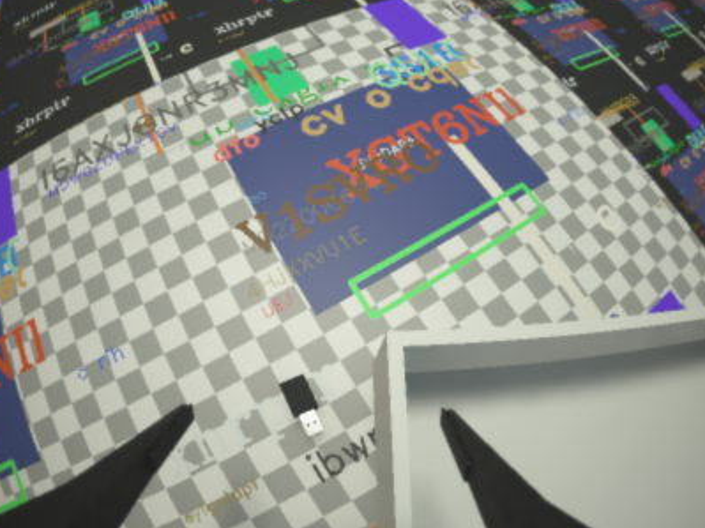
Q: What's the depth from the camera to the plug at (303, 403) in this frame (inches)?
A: 8.5 inches
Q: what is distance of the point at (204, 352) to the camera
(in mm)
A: 235 millimetres
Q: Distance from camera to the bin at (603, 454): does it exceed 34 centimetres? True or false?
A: false
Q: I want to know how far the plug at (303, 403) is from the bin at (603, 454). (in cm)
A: 17.4 centimetres
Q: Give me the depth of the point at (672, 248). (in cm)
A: 27.4 centimetres
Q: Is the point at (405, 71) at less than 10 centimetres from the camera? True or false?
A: false
